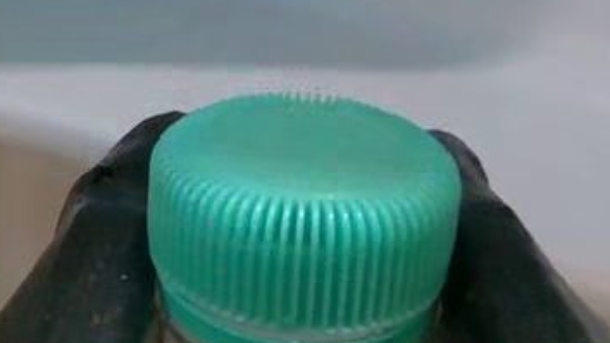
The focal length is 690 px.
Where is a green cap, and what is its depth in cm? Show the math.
Pixel: (302, 212)
Edges: (149, 229), (452, 244)
Size in pixels = sqrt((452 - 149)^2 + (244 - 229)^2) = 303 px
Real size: about 2.8 cm
Depth = focal length * real size / size in pixels = 690 * 2.8 / 303 = 6.4 cm
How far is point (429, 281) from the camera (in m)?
0.07
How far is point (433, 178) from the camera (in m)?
0.07
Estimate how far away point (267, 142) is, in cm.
7.0
